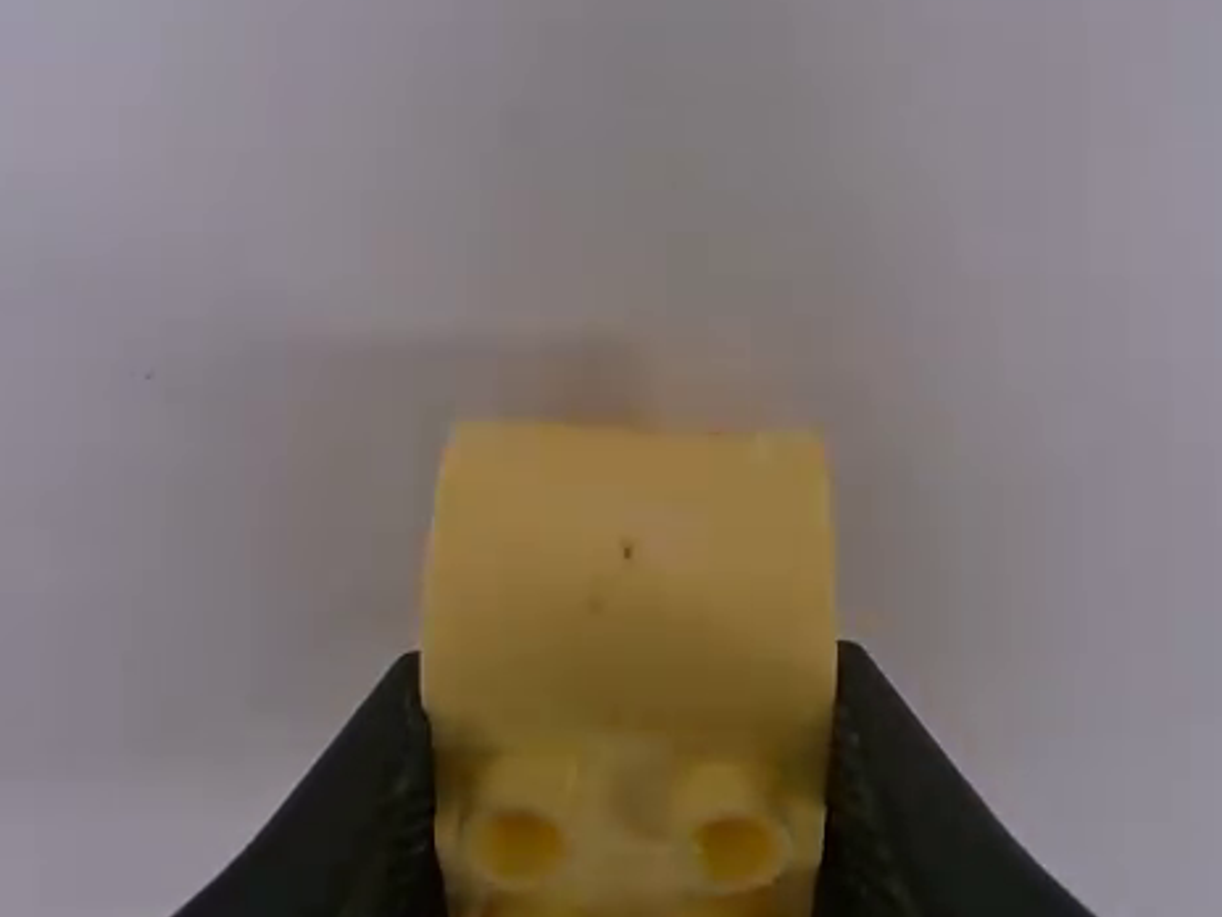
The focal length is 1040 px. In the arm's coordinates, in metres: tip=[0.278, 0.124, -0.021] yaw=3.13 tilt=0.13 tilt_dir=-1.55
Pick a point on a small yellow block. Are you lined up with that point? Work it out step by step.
Small yellow block: pixel (628, 581)
Where the gripper would land: (634, 707)
Error right in the image ~ 0.000 m
Error up in the image ~ 0.020 m
Image right, in the arm's axes = (cos(yaw), sin(yaw)) = (cos(3.13), sin(3.13)) = (-1.000, 0.012)
Image up, in the arm's axes = (-sin(yaw), cos(yaw)) = (-0.012, -1.000)
Move = error right * image right + error up * image up = 0.000 * (-1.000, 0.012) + 0.020 * (-0.012, -1.000) = (0.000, -0.020) m
Goal = tip + move = (0.278, 0.124) + (0.000, -0.020) = (0.278, 0.104) m
Length of the move = sqrt(0.000**2 + (-0.020)**2) = 0.02000 m
Lined up (within 0.02 m)? 0.02000 >= 0.02, so no
